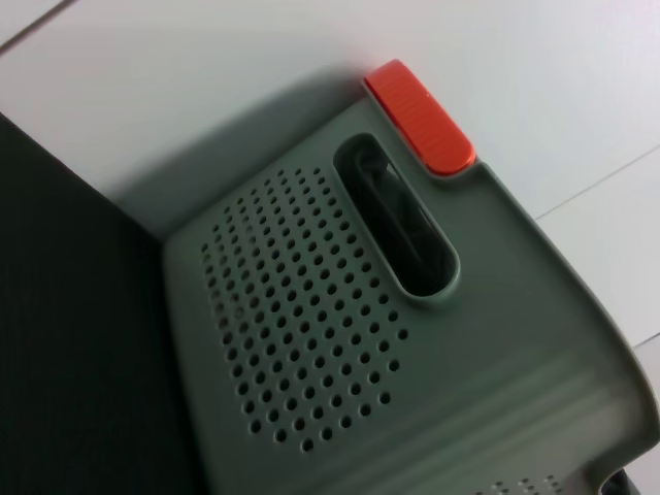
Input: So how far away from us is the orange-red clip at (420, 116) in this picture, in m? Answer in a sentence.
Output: It's about 0.322 m away.
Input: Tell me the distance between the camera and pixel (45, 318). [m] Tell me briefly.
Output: Roughly 0.259 m from the viewpoint.
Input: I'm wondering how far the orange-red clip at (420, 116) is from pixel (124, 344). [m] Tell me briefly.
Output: 0.185 m or so.
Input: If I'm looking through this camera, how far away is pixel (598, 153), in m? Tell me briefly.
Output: Roughly 0.534 m.
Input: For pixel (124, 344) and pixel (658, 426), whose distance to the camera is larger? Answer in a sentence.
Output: Pixel (124, 344) is more distant.
